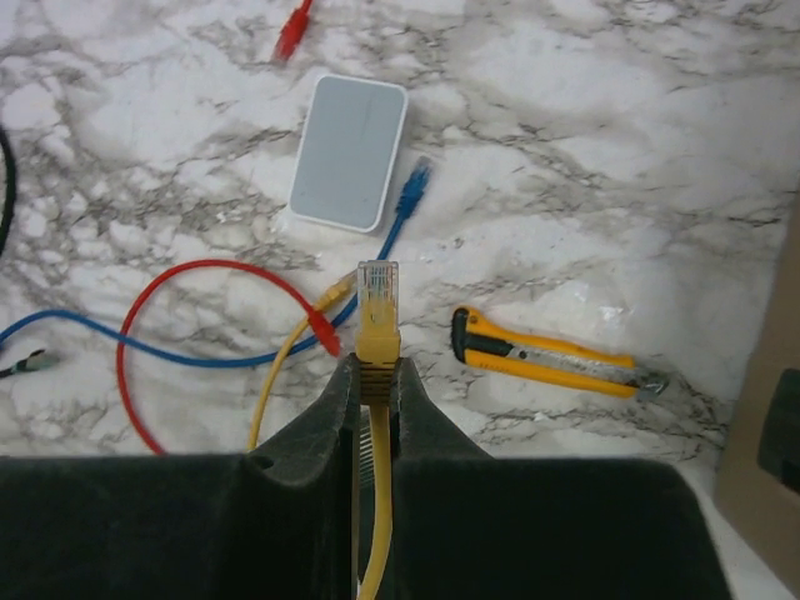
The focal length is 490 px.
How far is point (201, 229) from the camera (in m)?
0.38
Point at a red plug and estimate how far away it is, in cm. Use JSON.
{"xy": [293, 31], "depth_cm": 36.0}
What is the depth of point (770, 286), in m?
0.32
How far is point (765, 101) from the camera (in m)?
0.32
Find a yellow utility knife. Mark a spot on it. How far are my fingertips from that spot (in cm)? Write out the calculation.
Where the fingertips would meet: pixel (384, 367), depth ≈ 14.9 cm
Yellow utility knife: pixel (484, 344), depth ≈ 32.8 cm
Ahead = object depth - fingertip depth = 32.8 - 14.9 = 17.9 cm
Right of the fingertips ≈ 6.0 cm
Down from the fingertips ≈ 0.8 cm
Straight-line distance = √(ahead² + right² + down²) = √(17.9² + 6.0² + 0.8²) = 18.9 cm
